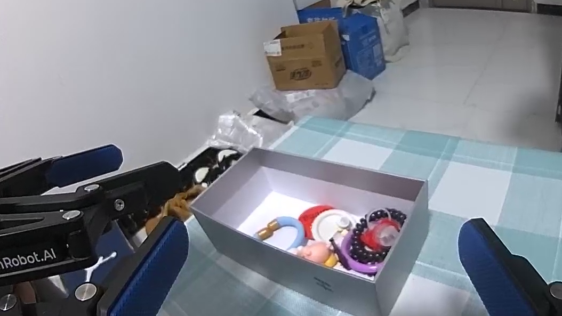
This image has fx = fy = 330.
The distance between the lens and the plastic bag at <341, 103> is one hundred twenty-three centimetres.
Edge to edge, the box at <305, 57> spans twenty-nine centimetres.
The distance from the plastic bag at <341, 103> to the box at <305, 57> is twenty-two centimetres.
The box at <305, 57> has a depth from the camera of one hundred twenty-one centimetres.
